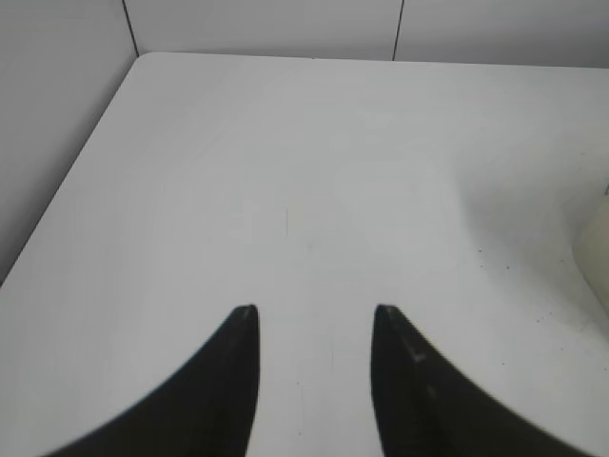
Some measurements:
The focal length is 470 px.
Query: Estimate how far from the lens the bag at pixel (600, 247) is. Report lengths in centimeters.
Result: 40.3 cm.
Query: Estimate how far from the lens the spot at pixel (475, 305) is. Report lengths in centimeters.
Result: 41.2 cm.
Query: Estimate how far from the lens the spot at pixel (228, 173) is. Report lengths in centimeters.
Result: 52.7 cm.
Query: Estimate how far from the lens the spot at pixel (16, 167) is. Report lengths in centimeters.
Result: 48.3 cm.
Query: Estimate how far from the lens the spot at pixel (157, 259) is. Report lengths in centimeters.
Result: 44.3 cm.
